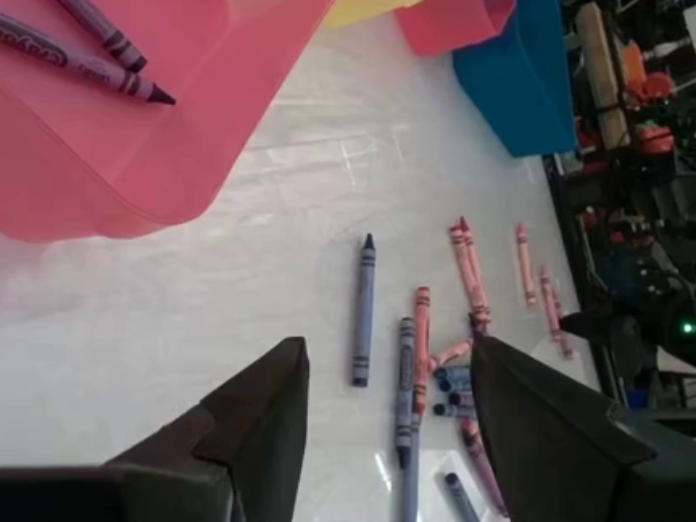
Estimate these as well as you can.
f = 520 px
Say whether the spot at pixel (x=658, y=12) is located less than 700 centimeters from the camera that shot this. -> Yes.
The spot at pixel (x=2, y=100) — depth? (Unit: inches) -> 3.9 inches.
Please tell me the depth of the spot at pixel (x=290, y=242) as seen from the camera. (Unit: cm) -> 27.0 centimeters.
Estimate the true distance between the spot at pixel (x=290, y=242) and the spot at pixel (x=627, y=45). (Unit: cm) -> 379.6 centimeters.
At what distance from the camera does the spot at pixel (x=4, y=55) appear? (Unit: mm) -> 164 millimeters.
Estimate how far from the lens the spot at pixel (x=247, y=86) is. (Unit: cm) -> 18.7 centimeters.
